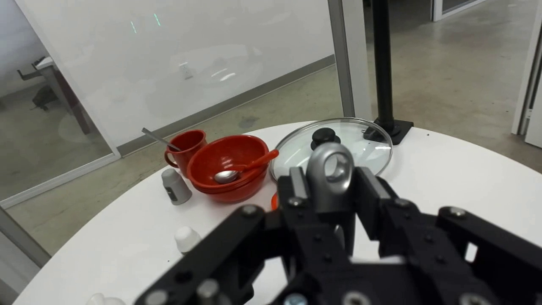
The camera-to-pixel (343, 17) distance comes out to 3.0 feet.
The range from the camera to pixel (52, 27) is 6.8 feet.
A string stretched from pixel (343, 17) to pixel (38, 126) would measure 8.0 feet.
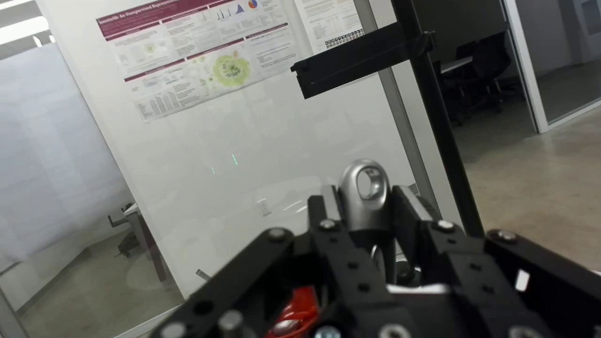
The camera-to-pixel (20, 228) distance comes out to 7.2 feet.
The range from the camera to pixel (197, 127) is 7.9 feet.
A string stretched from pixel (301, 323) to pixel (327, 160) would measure 6.9 feet.
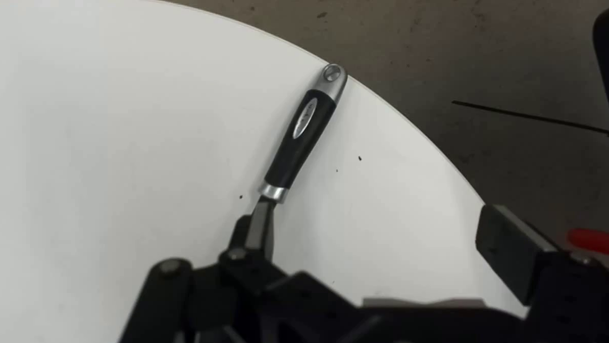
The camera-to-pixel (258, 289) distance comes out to 0.3 feet.
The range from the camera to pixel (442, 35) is 3.6 feet.
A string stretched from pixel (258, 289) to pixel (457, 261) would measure 0.9 feet.
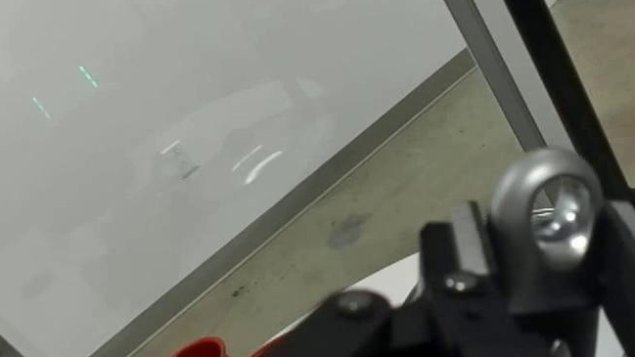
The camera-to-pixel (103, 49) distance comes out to 8.2 feet.
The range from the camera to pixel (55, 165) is 8.3 feet.
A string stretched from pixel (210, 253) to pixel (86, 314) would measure 1.6 feet.
